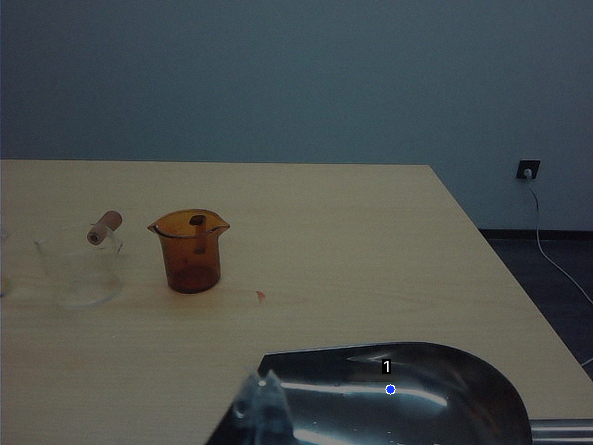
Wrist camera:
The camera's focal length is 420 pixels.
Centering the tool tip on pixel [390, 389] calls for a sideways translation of sixty-three millimetres right.
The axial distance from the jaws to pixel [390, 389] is one hundred twelve millimetres.
